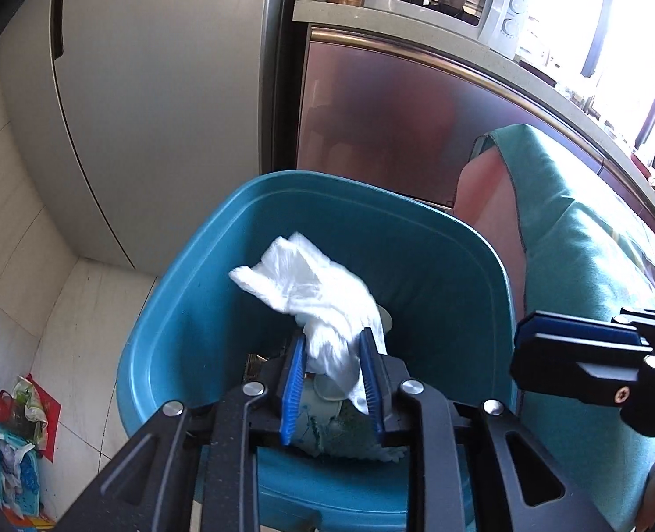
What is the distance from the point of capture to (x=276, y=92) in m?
0.401

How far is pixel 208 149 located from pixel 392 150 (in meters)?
0.350

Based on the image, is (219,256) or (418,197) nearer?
(219,256)

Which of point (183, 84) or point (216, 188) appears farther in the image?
point (216, 188)

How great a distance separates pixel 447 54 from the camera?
313 millimetres

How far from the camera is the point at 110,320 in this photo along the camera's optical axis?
0.718 metres

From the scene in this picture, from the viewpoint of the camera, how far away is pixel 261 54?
28.8 centimetres

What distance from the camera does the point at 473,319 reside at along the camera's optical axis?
0.167m

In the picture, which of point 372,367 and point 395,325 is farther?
point 395,325

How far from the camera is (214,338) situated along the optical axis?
0.573 ft

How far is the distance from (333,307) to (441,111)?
1.520 feet

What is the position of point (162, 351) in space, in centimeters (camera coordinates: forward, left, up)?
(11.5, 8.5, -4.4)

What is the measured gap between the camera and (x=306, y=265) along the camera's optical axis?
117 mm

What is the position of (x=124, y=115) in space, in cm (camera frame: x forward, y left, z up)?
(34.6, 39.1, 28.8)

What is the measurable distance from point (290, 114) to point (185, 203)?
29.6 centimetres

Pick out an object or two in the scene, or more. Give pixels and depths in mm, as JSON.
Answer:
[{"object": "crumpled white tissue", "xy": [318, 291], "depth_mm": 113}, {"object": "teal bin", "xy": [190, 291], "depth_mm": 137}]

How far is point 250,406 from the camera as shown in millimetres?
74

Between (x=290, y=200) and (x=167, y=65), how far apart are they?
14.55 inches
